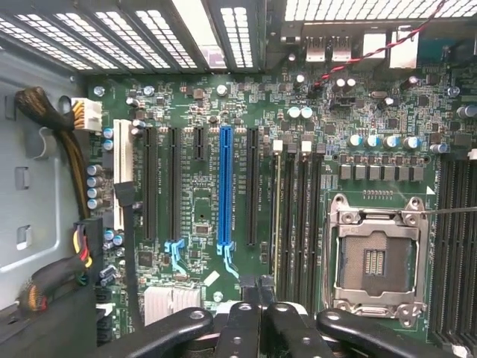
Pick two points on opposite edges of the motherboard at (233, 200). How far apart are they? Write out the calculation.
True size ≈ 27.1 cm
Edge pixels: (89, 200), (438, 202)
Size in the image = √((438 − 89)² + (202 − 200)²) = 349 px
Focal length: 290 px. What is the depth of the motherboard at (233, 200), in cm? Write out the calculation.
Depth = focal length × true size / size in the image = 290 × 27.1 / 349 = 22.5 cm
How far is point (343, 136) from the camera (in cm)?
22.2
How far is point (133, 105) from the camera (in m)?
0.230
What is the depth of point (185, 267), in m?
0.241
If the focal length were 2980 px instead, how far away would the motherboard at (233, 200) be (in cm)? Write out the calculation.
Depth = focal length × true size / size in the image = 2980 × 27.1 / 349 = 231.4 cm
